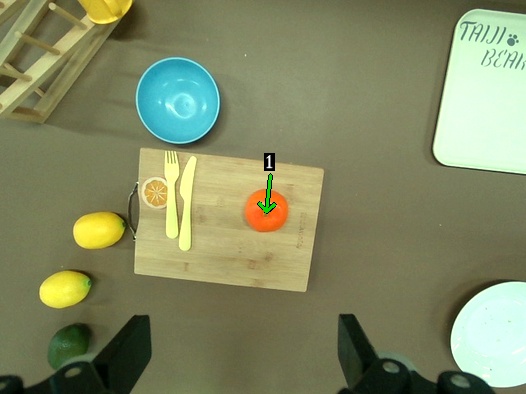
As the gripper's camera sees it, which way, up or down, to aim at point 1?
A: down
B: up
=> B
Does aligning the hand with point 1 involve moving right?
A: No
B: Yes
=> B
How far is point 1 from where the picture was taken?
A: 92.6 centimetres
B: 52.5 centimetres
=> B
